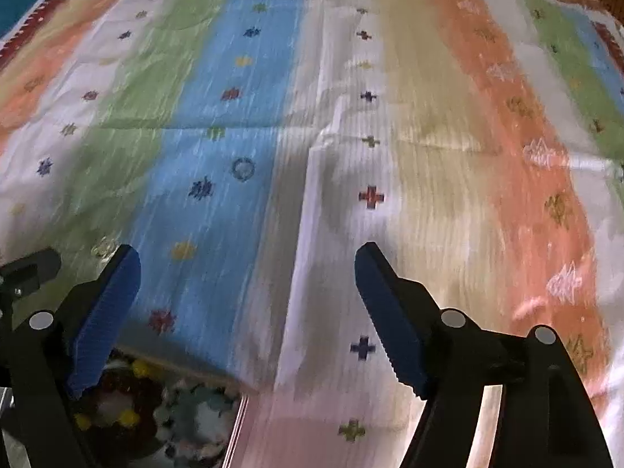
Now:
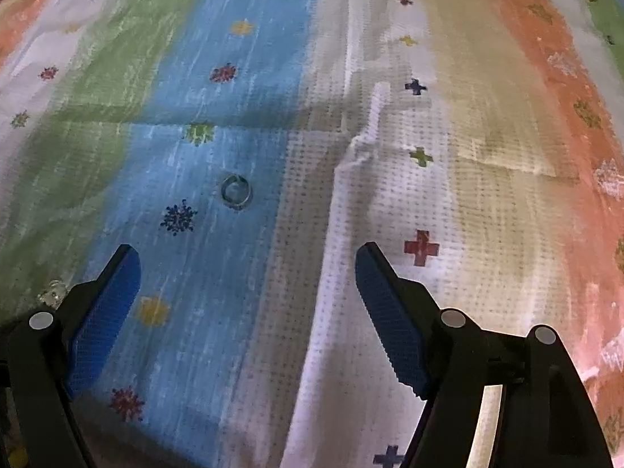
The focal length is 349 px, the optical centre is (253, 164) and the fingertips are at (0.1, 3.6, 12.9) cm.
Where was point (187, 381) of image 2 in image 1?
[209, 296]
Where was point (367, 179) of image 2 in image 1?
[331, 156]
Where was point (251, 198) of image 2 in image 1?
[253, 171]
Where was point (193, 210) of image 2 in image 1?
[213, 182]
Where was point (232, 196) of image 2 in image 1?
[240, 171]
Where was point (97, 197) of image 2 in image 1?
[139, 179]
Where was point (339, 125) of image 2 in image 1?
[312, 123]
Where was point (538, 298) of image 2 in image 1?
[471, 234]
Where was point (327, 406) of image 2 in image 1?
[312, 306]
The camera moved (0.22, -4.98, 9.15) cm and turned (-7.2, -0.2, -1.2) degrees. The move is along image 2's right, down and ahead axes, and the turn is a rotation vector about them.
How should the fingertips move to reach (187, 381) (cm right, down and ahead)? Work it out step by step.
Match in image 1: (209, 296)
Lens distortion: too large to triangulate
Depth by eye ≈ 15.4 cm
Right of the camera ≈ -3.4 cm
Down from the camera ≈ 11.4 cm
Offset = (right, down, depth) - fingertips = (-3.4, 11.4, 15.4) - (0.1, 3.6, 12.9) = (-3.5, 7.8, 2.5) cm
Would the fingertips close on that exact spot? no
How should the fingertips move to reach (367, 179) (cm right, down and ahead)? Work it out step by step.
Match in image 1: (331, 156)
Lens distortion: small
Corrected for the turn = (331, 156) rotated by (7.2, 0.2, 1.2) degrees = (334, 113)
Shift in y = 113 - 179 = -66 px
Pixels from centre = 113 - 164 = -51 px
Depth = (focal length × move down - pixels from centre × move ahead) / shift = (349 × (-4.98) - (-51) × 9.15) / (-66) = (-1738.02 - (-466.65)) / (-66) = -1271.37 / (-66) = 19.3 cm
Right of the camera ≈ 6.5 cm
Down from the camera ≈ 0.9 cm
Offset = (right, down, depth) - fingertips = (6.5, 0.9, 19.3) - (0.1, 3.6, 12.9) = (6.4, -2.7, 6.4) cm
Would the fingertips close on that exact spot? no
